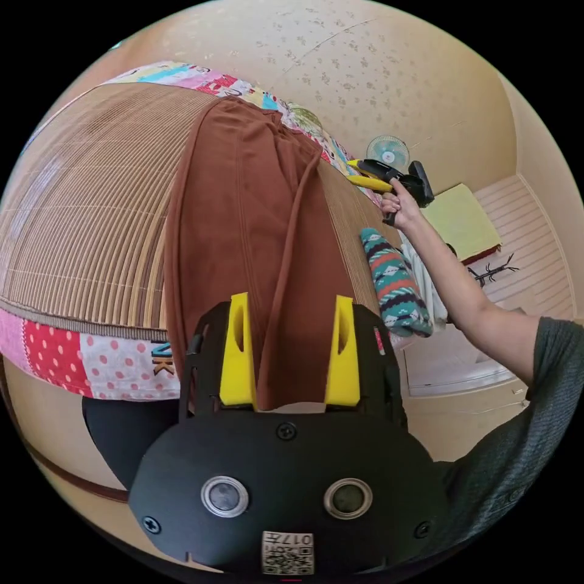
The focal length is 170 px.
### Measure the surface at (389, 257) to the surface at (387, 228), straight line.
approximately 65.2 cm

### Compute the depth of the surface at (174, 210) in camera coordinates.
approximately 18.8 cm

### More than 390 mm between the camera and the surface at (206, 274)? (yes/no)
no

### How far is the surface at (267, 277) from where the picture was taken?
approximately 26.0 cm

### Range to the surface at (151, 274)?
approximately 16.3 cm

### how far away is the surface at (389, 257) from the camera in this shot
approximately 52.9 cm

